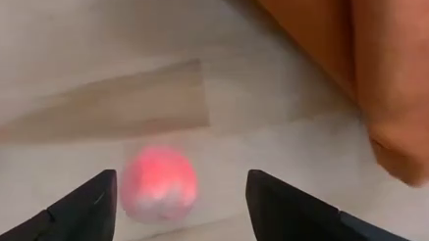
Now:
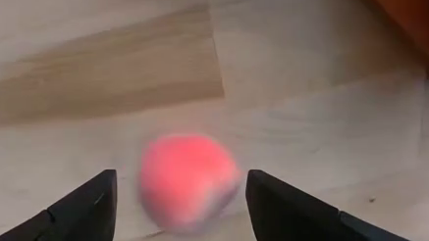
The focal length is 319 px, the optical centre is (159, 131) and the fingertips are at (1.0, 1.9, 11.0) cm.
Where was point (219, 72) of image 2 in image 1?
[206, 108]
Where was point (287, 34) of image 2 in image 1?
[256, 83]
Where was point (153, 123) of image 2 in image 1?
[153, 145]
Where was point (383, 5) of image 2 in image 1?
[322, 66]
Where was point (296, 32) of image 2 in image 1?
[263, 82]
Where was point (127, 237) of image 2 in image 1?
[125, 237]
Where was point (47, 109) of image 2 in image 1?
[73, 131]
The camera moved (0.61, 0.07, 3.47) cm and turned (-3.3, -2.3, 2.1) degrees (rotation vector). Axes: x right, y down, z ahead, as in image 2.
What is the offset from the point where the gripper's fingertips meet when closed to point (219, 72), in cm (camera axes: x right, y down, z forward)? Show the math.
Same point in image 1: (206, 108)
Lens distortion: small, but the shift is too small to rely on once the turn is undone
Estimated depth ~ 10.7 cm
Right of the camera = (x - centre x) * depth / focal length = (219 - 159) * 10.7 / 319 = 2.0 cm
Down from the camera = (y - centre y) * depth / focal length = (72 - 131) * 10.7 / 319 = -2.0 cm
Offset = (right, down, depth) - fingertips = (2.0, -2.0, 10.7) - (1.0, 1.9, 11.0) = (1.0, -3.9, -0.3) cm
Between the fingers? no
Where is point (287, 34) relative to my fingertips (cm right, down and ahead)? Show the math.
Same point in image 1: (256, 83)
Lens distortion: small
Corrected for the turn = (256, 83) rotated by (3.3, 2.3, -2.1) degrees = (269, 59)
Shift in y = 59 - 34 = 25 px
Pixels from centre = 59 - 131 = -72 px
Depth = (focal length * move down - pixels from centre * move ahead) / shift = (319 * 0.07 - (-72) * 3.47) / 25 = (22.33 - (-249.84)) / 25 = 272.17 / 25 = 10.9 cm
Right of the camera = (x - centre x) * depth / focal length = (287 - 159) * 10.9 / 319 = 4.4 cm
Down from the camera = (y - centre y) * depth / focal length = (34 - 131) * 10.9 / 319 = -3.3 cm
Offset = (right, down, depth) - fingertips = (4.4, -3.3, 10.9) - (1.0, 1.9, 11.0) = (3.4, -5.2, -0.1) cm
Between the fingers? no
